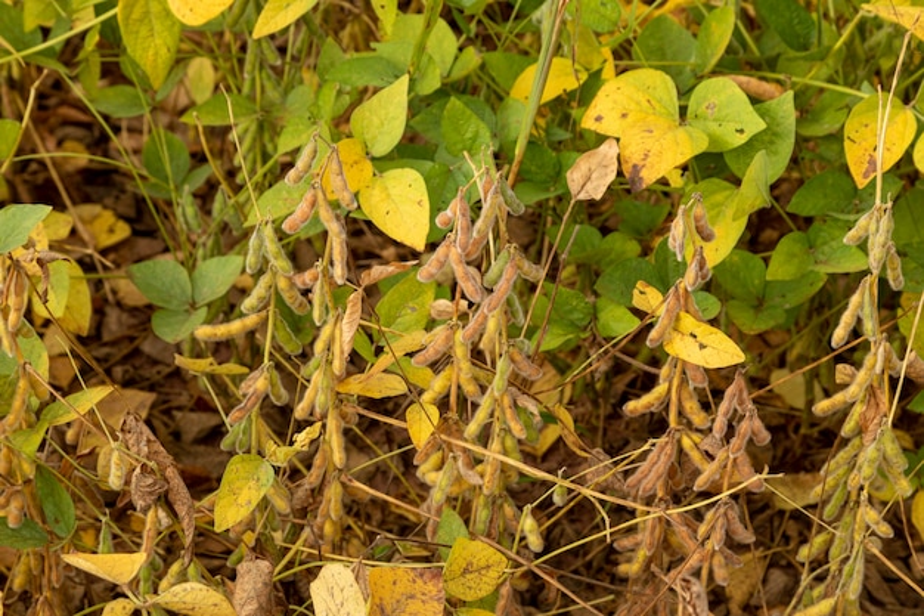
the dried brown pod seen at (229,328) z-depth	1.32 m.
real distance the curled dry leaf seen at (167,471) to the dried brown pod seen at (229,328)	0.10 m.
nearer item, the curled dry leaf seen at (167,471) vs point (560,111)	The curled dry leaf seen at (167,471).
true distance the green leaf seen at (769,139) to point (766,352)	0.37 m.
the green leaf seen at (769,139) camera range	1.39 m.
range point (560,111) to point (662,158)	0.26 m.
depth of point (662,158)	1.32 m.
